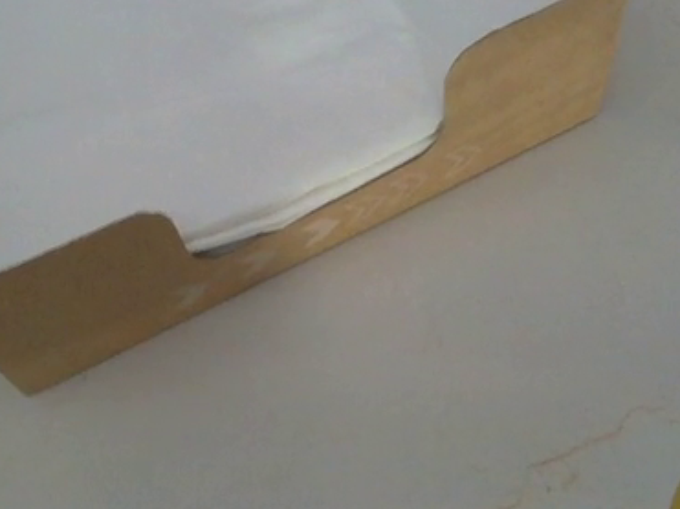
The distance from the camera to the napkin box located at (519, 88) is 8 inches.
In camera coordinates, the point at (530, 251) has a depth of 9 inches.
Relative to the camera, the point at (13, 493) sits at a depth of 7 inches.
The camera sees the point at (50, 379) at a depth of 8 inches.
The point at (301, 151) and the point at (63, 21) differ in depth, and the closer of them is the point at (301, 151).
The camera sees the point at (57, 125) at a depth of 8 inches.
The camera's distance to the point at (343, 317) comes out to 8 inches.
Measured in 3D, the distance from the napkin box located at (519, 88) to the point at (57, 125) is 5 inches.
